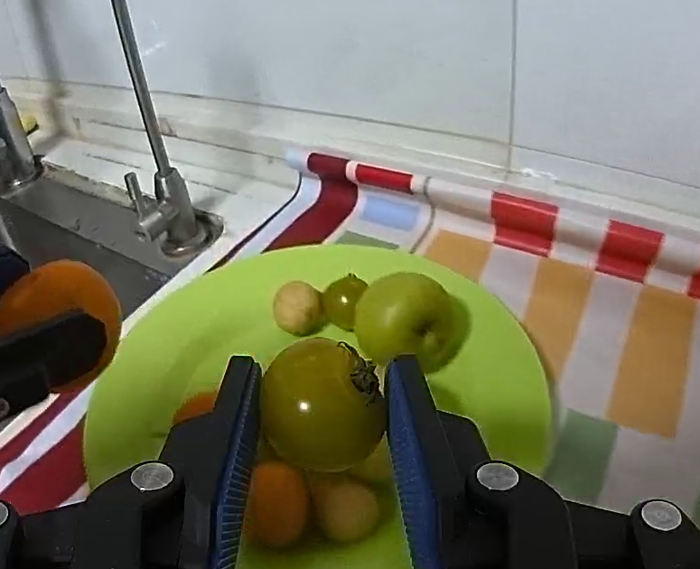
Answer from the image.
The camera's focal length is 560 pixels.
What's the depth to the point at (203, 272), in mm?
Around 368 mm.
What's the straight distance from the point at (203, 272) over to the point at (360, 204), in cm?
Around 12.3 cm.
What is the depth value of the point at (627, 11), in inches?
Around 9.6 in.
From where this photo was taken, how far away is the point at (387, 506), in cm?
Around 22.2 cm.
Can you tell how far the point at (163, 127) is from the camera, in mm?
Around 476 mm.
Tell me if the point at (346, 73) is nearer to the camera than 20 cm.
No.
